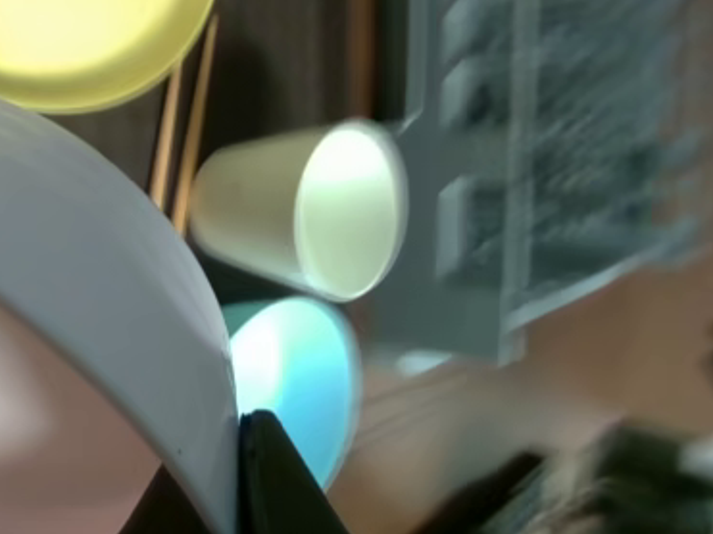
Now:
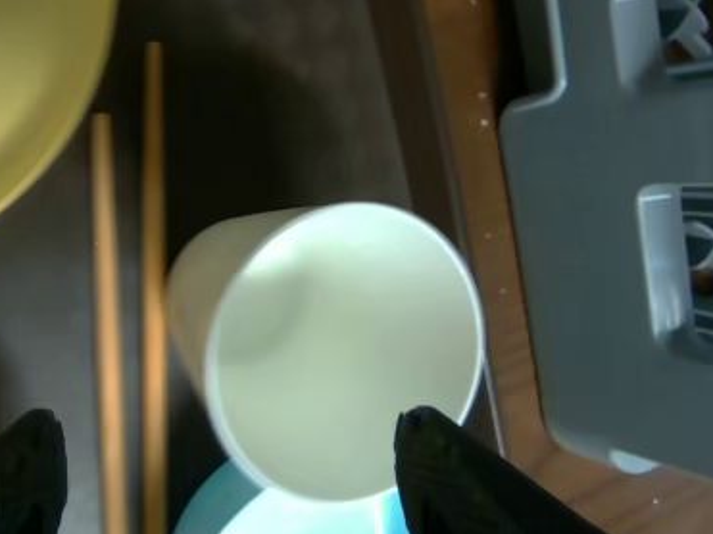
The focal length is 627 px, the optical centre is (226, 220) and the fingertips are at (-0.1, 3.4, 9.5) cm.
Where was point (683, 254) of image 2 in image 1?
[463, 222]
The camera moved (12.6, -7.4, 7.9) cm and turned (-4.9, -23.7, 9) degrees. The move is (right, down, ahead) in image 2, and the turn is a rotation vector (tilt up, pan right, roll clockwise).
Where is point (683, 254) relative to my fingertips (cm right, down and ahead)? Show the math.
Match in image 1: (463, 222)
Lens distortion: small
With the camera's turn undone = (463, 222) rotated by (4.9, 23.7, -9) degrees = (834, 86)
Disparity in y = 86 − 254 = -168 px
Pixels from centre = 86 − 220 = -134 px
Depth = (focal length × move down − pixels from centre × move ahead) / disparity = (627 × (-7.4) − (-134) × 7.9) / (-168) = (-4639.8 − (-1058.6)) / (-168) = -3581.2 / (-168) = 21.3 cm
Right of the camera ≈ 15.8 cm
Down from the camera ≈ 1.2 cm
From the fingertips = (right, down, depth) − fingertips = (15.8, 1.2, 21.3) − (-0.1, 3.4, 9.5) = (15.9, -2.2, 11.8) cm
Between the fingers? no
